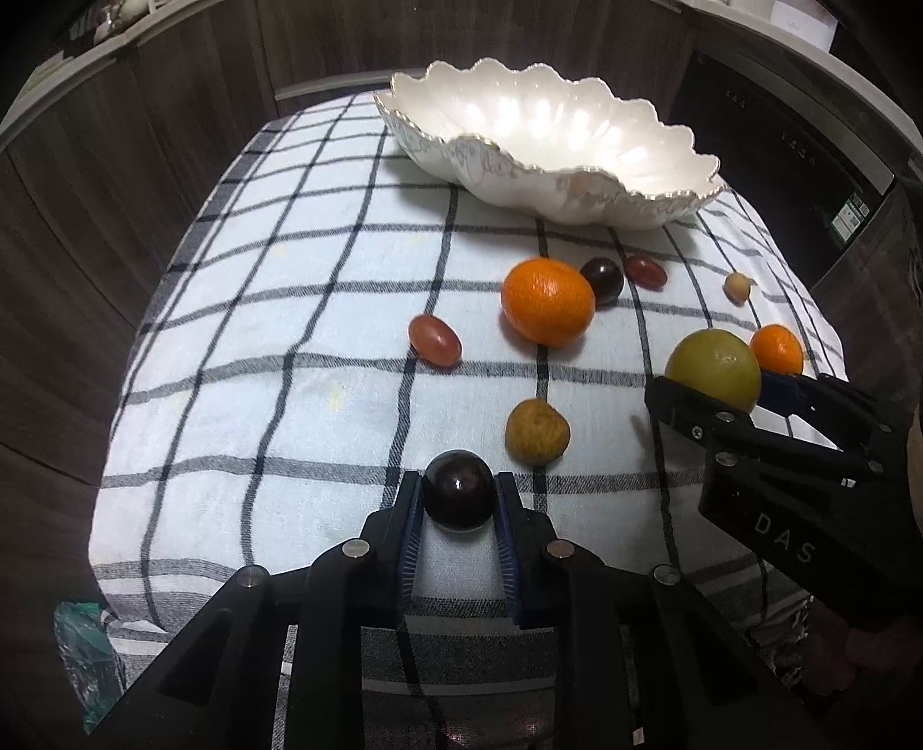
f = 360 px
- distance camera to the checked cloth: 172 millimetres
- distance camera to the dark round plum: 106 millimetres
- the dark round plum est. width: 22 millimetres
